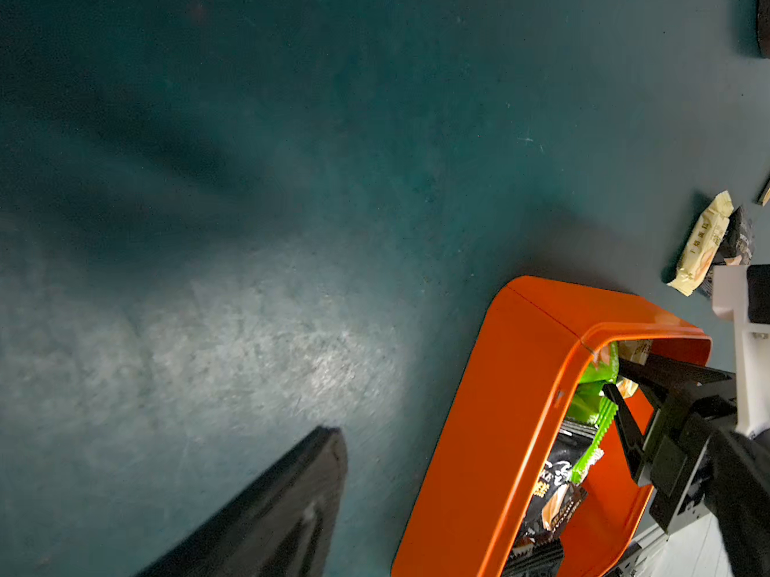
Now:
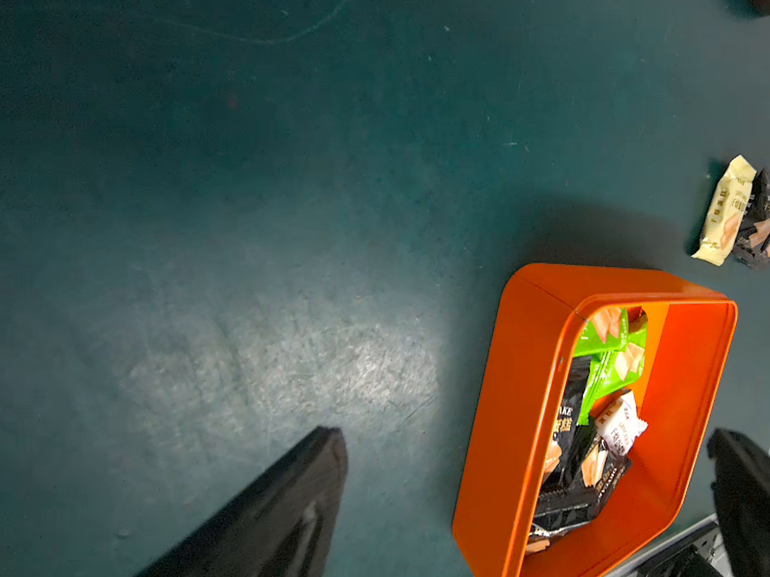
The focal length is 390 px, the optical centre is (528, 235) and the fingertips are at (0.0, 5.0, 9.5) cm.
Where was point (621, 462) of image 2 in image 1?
[578, 494]
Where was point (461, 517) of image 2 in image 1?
[404, 557]
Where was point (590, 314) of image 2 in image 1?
[597, 345]
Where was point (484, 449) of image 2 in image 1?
[445, 483]
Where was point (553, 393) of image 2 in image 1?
[546, 429]
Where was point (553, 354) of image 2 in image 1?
[550, 385]
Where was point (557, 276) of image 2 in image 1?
[558, 295]
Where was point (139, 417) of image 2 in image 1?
out of view
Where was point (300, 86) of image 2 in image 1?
[296, 15]
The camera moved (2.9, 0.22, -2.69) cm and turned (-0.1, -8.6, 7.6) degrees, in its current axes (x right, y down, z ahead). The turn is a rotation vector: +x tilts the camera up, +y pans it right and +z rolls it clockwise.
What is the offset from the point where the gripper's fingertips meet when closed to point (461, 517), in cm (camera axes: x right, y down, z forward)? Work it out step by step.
In image 1: (404, 557)
Lens distortion: small
With the camera's turn undone = (404, 557) rotated by (0.1, 8.6, -7.6) degrees = (508, 556)
Parallax in x = 508 - 461 = 47 px
Pixels from centre = 508 - 528 = -20 px
Depth = (focal length × move right - pixels from centre × move ahead) / parallax = (390 × 2.9 - (-20) × (-2.69)) / 47 = (1131 - 53.8) / 47 = 1077.2 / 47 = 22.9 cm
Right of the camera ≈ -3.9 cm
Down from the camera ≈ 15.5 cm
From the fingertips = (right, down, depth) - fingertips = (-3.9, 15.5, 22.9) - (0.0, 5.0, 9.5) = (-3.9, 10.5, 13.4) cm
If I closed now, would that point be between the fingertips? no
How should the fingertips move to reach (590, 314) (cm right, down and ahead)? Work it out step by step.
In image 1: (597, 345)
Lens distortion: small
With the camera's turn undone = (597, 345) rotated by (0.1, 8.6, -7.6) degrees = (674, 334)
Parallax in x = 674 - 590 = 84 px
Pixels from centre = 674 - 528 = 146 px
Depth = (focal length × move right - pixels from centre × move ahead) / parallax = (390 × 2.9 - 146 × (-2.69)) / 84 = (1131 - (-392.74)) / 84 = 1523.74 / 84 = 18.1 cm
Right of the camera ≈ 2.9 cm
Down from the camera ≈ 3.4 cm
From the fingertips = (right, down, depth) - fingertips = (2.9, 3.4, 18.1) - (0.0, 5.0, 9.5) = (2.9, -1.6, 8.6) cm
If I closed now, would that point be between the fingertips? no
